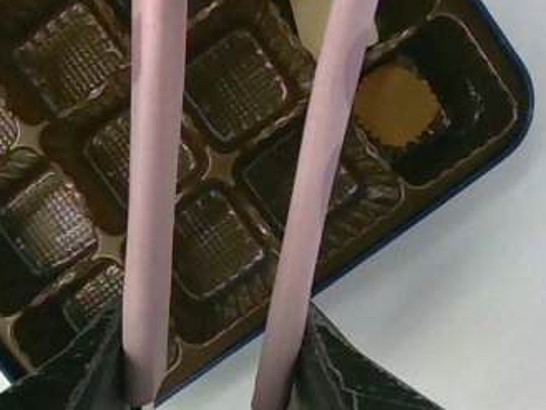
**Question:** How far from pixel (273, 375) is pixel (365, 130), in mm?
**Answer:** 141 millimetres

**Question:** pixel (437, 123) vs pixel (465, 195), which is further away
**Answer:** pixel (465, 195)

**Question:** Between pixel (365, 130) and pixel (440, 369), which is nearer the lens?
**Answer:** pixel (365, 130)

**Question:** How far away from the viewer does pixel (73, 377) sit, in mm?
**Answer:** 95 millimetres

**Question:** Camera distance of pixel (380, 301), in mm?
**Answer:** 281 millimetres

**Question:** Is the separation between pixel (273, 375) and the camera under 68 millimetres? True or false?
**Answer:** false

